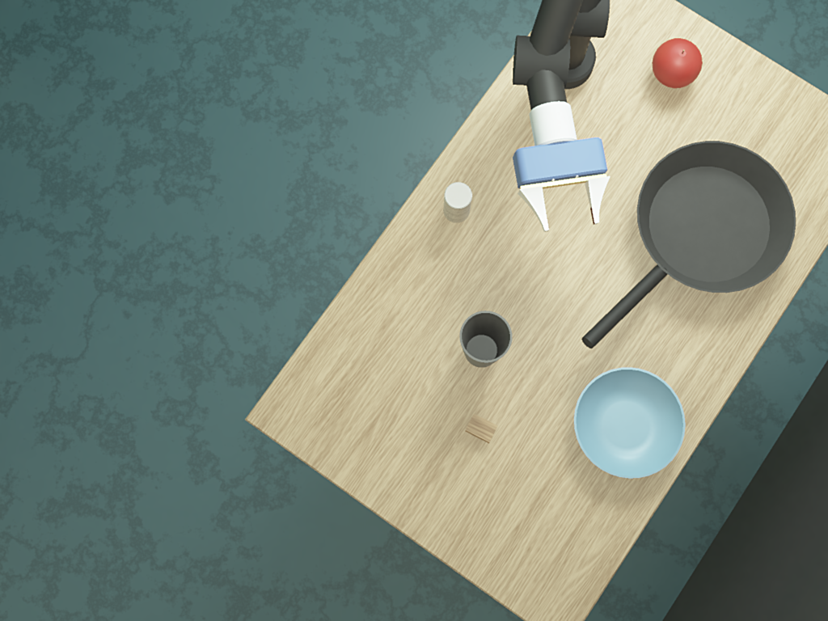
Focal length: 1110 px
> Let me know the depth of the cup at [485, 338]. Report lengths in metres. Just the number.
1.67
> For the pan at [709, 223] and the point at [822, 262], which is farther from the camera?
point at [822, 262]
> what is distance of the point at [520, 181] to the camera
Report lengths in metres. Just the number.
1.54
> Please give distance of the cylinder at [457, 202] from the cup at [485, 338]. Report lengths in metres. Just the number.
0.21
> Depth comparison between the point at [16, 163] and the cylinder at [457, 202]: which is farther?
point at [16, 163]
